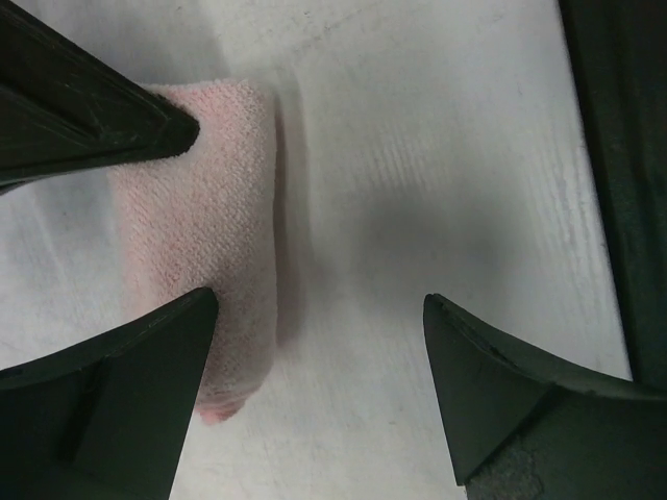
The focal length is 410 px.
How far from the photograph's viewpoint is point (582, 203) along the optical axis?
0.149 meters

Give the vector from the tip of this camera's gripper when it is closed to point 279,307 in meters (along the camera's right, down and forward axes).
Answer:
(-0.021, 0.009, 0.055)

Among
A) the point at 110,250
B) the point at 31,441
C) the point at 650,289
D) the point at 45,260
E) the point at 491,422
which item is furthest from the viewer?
the point at 45,260

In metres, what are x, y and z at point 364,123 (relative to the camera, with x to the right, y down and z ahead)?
(0.014, -0.055, 0.171)

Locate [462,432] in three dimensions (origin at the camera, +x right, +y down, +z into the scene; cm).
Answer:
(3.4, 4.6, 10.6)

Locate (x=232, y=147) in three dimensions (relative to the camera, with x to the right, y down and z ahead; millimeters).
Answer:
(-38, -41, 157)

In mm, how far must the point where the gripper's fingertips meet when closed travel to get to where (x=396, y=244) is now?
48

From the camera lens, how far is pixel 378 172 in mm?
173

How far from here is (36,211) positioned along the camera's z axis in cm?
25.3

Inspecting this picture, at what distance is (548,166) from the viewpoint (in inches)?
5.91

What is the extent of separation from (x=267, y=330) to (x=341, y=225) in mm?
56

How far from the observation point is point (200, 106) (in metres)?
0.161

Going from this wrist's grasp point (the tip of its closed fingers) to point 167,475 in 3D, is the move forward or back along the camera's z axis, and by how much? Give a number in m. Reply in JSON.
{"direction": "back", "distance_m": 0.039}

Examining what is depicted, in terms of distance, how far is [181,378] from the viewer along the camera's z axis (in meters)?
0.120

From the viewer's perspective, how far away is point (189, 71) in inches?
7.68

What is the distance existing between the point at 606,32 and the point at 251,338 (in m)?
0.167

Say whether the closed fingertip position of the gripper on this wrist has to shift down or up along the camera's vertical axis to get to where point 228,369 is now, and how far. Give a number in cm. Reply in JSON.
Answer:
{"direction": "down", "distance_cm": 2.8}

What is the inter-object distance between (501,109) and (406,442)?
152mm

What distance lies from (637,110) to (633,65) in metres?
0.015

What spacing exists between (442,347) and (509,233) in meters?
0.061

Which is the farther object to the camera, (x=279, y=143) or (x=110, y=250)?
(x=110, y=250)

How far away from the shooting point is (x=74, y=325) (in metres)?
0.263

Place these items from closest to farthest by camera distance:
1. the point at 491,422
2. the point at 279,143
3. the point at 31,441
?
1. the point at 31,441
2. the point at 491,422
3. the point at 279,143

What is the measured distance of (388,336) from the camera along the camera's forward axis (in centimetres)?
18.7

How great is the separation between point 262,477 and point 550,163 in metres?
0.217

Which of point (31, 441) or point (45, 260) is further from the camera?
point (45, 260)

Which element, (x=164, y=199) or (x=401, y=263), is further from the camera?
(x=401, y=263)
